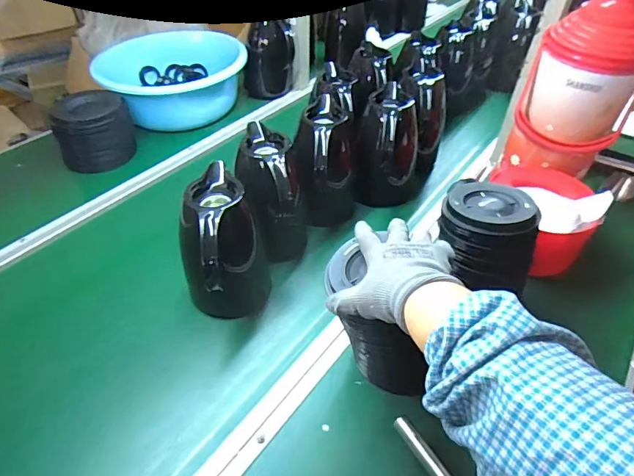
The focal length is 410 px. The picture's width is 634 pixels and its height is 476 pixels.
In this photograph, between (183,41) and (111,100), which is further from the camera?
(183,41)

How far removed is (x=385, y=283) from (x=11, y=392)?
0.70m

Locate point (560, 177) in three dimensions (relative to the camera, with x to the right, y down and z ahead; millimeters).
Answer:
(435, -108, 752)

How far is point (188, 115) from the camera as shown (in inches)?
40.87

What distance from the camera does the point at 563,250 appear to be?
27.81 inches

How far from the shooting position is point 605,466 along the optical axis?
0.643ft

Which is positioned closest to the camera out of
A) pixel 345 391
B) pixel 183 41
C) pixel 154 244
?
pixel 345 391

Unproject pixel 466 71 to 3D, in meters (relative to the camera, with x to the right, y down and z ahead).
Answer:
(0.376, -0.419, 1.056)

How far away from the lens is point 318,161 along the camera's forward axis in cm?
65.6

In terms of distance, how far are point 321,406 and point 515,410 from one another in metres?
0.35

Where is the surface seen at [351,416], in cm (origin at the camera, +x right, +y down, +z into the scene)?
(4.3, 22.6, 52.7)

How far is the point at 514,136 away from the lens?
2.595 ft

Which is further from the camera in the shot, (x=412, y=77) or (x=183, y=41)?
(x=183, y=41)

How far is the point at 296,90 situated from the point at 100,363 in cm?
86.0

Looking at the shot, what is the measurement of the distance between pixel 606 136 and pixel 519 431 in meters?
0.65

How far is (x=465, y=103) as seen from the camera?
1130 millimetres

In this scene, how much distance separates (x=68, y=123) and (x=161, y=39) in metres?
0.44

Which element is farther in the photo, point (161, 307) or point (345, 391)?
point (161, 307)

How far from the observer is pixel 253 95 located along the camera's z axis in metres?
1.17

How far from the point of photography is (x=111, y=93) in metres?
0.90

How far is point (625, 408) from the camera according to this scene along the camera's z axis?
215 millimetres

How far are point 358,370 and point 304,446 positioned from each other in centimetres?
12.1

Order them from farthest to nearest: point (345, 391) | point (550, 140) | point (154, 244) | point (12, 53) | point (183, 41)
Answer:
point (12, 53) → point (183, 41) → point (154, 244) → point (550, 140) → point (345, 391)
